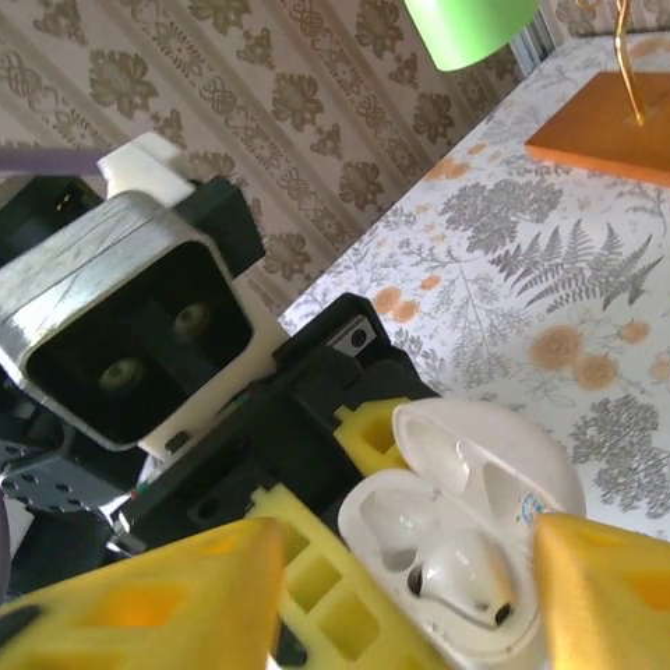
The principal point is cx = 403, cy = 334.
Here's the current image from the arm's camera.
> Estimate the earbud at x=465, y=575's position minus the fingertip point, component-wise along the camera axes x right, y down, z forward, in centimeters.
(1.0, 0.7, 0.3)
